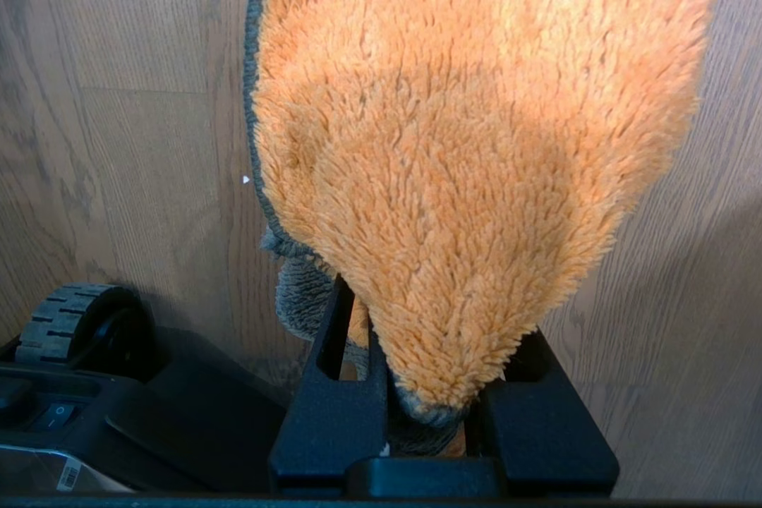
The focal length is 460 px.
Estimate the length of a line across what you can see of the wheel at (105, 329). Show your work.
Physical size ≈ 13.2 cm
Edges: (31, 319), (153, 336)
Apparent size = √((153 - 31)² + (336 - 319)²) = 123 px
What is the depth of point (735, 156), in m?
0.393
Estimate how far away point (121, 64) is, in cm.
41.8
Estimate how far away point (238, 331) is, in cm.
53.2
